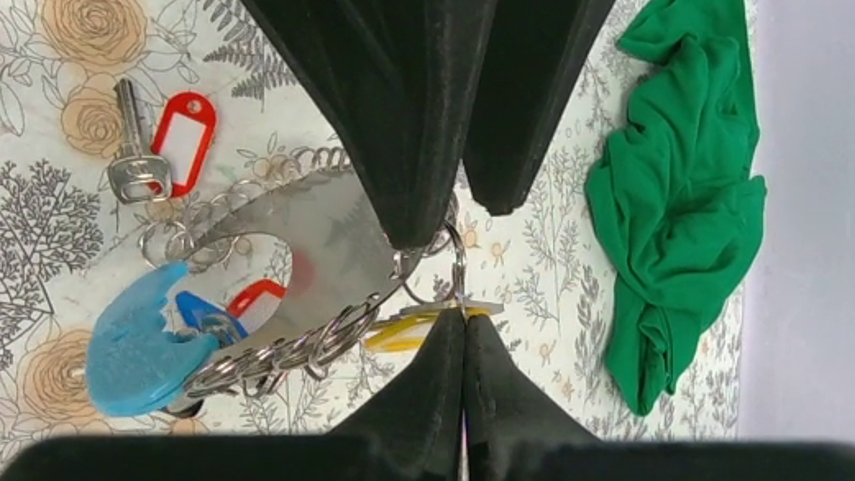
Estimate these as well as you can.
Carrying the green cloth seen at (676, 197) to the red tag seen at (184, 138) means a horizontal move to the left in the frame.
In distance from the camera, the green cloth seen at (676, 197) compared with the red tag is farther.
